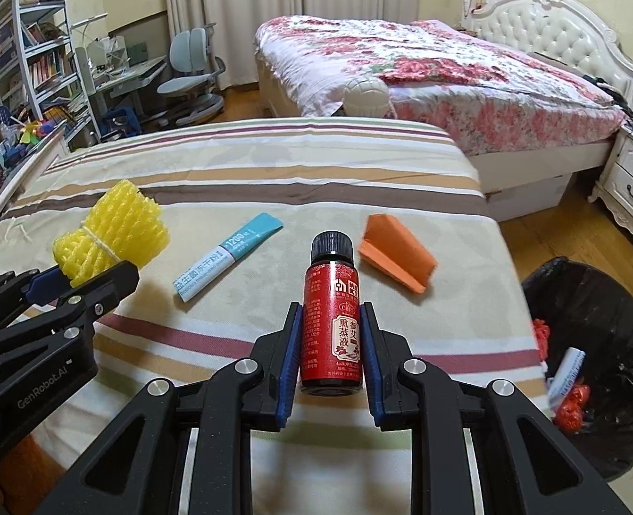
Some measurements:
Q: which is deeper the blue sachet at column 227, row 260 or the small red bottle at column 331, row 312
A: That's the blue sachet.
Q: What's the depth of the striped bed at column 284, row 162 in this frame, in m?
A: 0.286 meters, roughly.
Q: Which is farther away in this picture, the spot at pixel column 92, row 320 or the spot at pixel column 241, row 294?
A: The spot at pixel column 241, row 294.
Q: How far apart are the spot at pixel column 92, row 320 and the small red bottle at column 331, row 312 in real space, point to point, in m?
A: About 0.106 meters apart.
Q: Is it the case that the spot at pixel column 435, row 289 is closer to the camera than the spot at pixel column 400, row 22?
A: Yes
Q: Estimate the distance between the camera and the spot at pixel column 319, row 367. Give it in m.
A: That's 0.097 meters.
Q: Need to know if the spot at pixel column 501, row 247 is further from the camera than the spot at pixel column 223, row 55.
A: No
